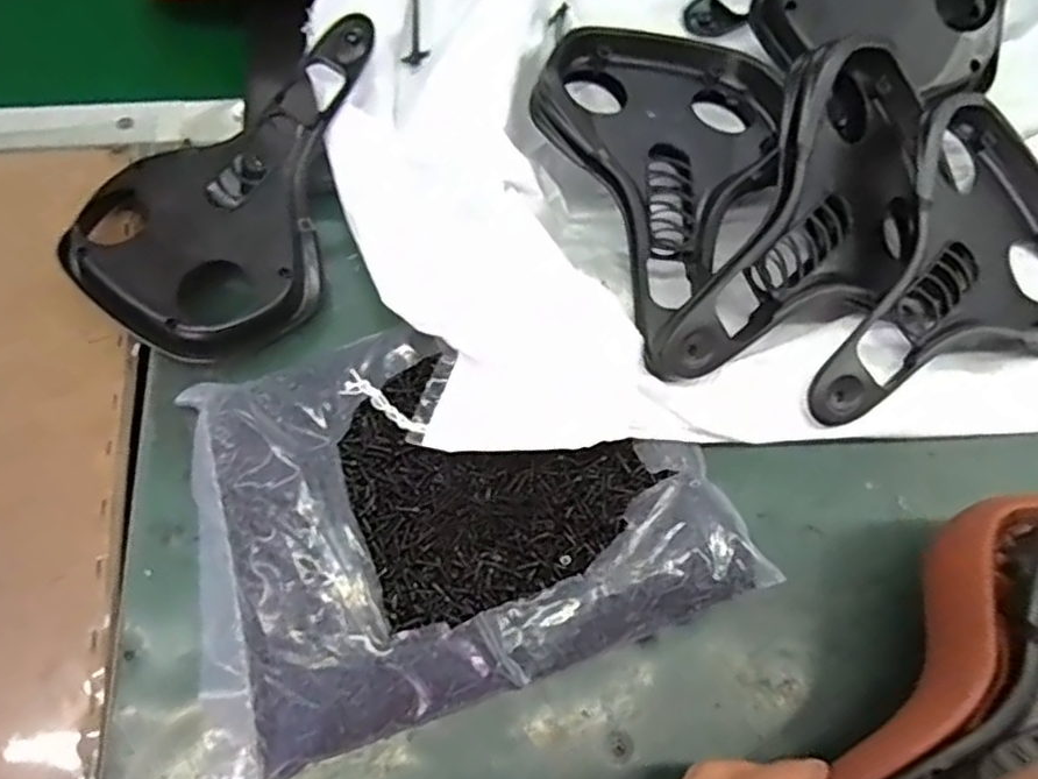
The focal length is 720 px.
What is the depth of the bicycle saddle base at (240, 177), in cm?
46.6
